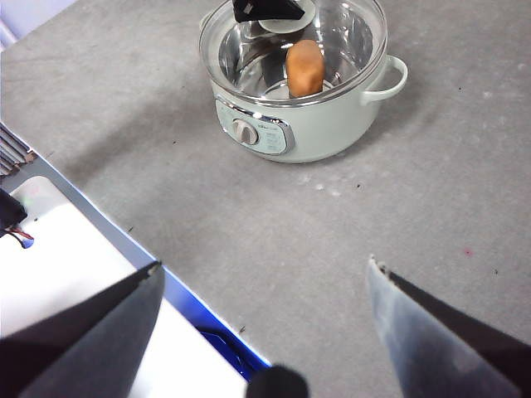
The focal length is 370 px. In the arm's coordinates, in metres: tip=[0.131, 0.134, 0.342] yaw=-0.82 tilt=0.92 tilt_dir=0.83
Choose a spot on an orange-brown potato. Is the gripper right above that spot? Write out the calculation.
Orange-brown potato: at (304, 61)
Where the gripper would land: (298, 376)
Error right in the image ≈ 0.023 m
Error up in the image ≈ 0.375 m
Image right, in the arm's axes = (cos(yaw), sin(yaw)) = (cos(-0.82), sin(-0.82)) = (0.682, -0.731)
Image up, in the arm's axes = (-sin(yaw), cos(yaw)) = (0.731, 0.682)
Move = error right × image right + error up × image up = 0.023 × (0.682, -0.731) + 0.375 × (0.731, 0.682) = (0.290, 0.239) m
New position = tip + move = (0.131, 0.134) + (0.290, 0.239) = (0.421, 0.373) m
Distance to move = √(0.290² + 0.239²) = 0.376 m
Lined up (within 0.02 m)? 0.376 ≥ 0.02, so no
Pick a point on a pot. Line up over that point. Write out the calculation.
Pot: at (280, 128)
Where the gripper would land: (298, 376)
Error right in the image ≈ -0.011 m
Error up in the image ≈ 0.264 m
Image right, in the arm's axes = (cos(yaw), sin(yaw)) = (cos(-0.82), sin(-0.82)) = (0.682, -0.731)
Image up, in the arm's axes = (-sin(yaw), cos(yaw)) = (0.731, 0.682)
Move = error right × image right + error up × image up = -0.011 × (0.682, -0.731) + 0.264 × (0.731, 0.682) = (0.185, 0.188) m
New position = tip + move = (0.131, 0.134) + (0.185, 0.188) = (0.316, 0.322) m
Distance to move = √(0.185² + 0.188²) = 0.264 m
Lined up before the move (within 0.02 m)? 0.264 ≥ 0.02, so no
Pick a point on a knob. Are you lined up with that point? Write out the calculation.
Knob: at (246, 133)
Where the gripper would land: (298, 376)
Error right in the image ≈ -0.056 m
Error up in the image ≈ 0.274 m
Image right, in the arm's axes = (cos(yaw), sin(yaw)) = (cos(-0.82), sin(-0.82)) = (0.682, -0.731)
Image up, in the arm's axes = (-sin(yaw), cos(yaw)) = (0.731, 0.682)
Move = error right × image right + error up × image up = -0.056 × (0.682, -0.731) + 0.274 × (0.731, 0.682) = (0.162, 0.228) m
New position = tip + move = (0.131, 0.134) + (0.162, 0.228) = (0.293, 0.362) m
Distance to move = √(0.162² + 0.228²) = 0.280 m
Lined up (within 0.02 m)? 0.280 ≥ 0.02, so no
